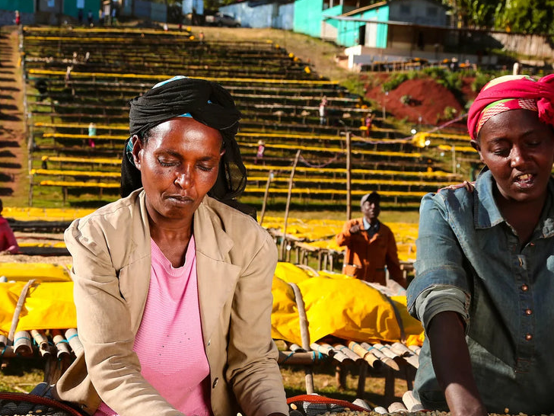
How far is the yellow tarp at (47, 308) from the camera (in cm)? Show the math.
Edge pixels: (19, 321), (77, 321)
Physical span ≈ 34.7 cm
Apparent span = 77 − 19 = 58 px
Focal length ≈ 740 px
Distance = focal length × physical span / apparent span = 740 × 34.7 / 58 = 442.7 cm
